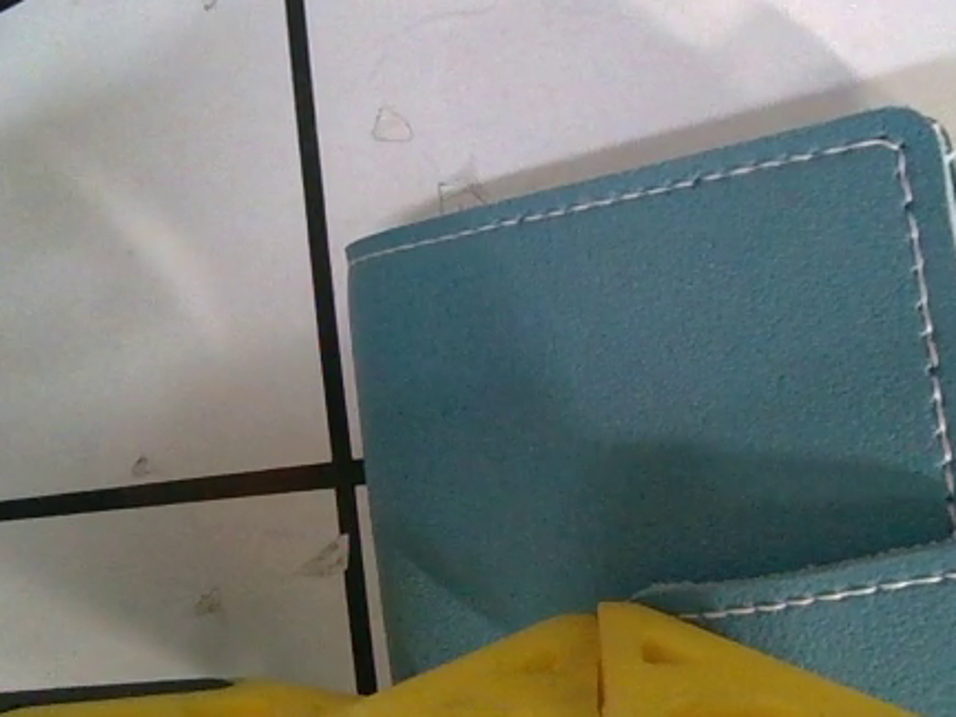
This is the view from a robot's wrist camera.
What's the left/right, up/down, in/out move that gets the jaws onto the wallet at pixel (693, 388)? Use meters. Round it. Answer: right 0.01 meters, then up 0.03 meters, then forward 0.01 meters
